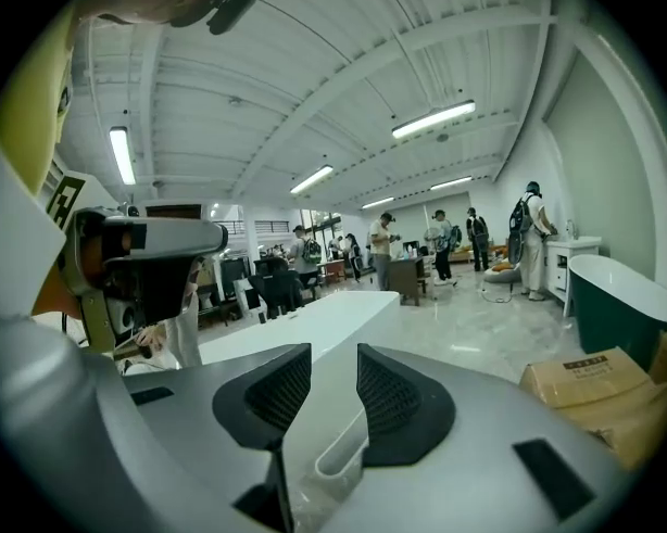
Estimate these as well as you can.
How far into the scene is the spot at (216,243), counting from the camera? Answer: The spot at (216,243) sits 0.4 feet from the camera.
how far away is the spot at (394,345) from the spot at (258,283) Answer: The spot at (258,283) and the spot at (394,345) are 4.4 feet apart.
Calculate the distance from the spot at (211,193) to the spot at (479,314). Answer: The distance from the spot at (211,193) to the spot at (479,314) is 17.2 feet.
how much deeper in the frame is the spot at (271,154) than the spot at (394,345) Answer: Seen from the camera, the spot at (271,154) lies further off than the spot at (394,345) by about 3.1 feet.
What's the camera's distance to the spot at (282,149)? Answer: The distance from the camera to the spot at (282,149) is 7.7 feet.
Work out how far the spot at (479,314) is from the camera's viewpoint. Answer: The spot at (479,314) lies at roughly 5.3 feet from the camera.
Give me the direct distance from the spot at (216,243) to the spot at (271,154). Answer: From the spot at (216,243) to the spot at (271,154) it is 9.2 feet.
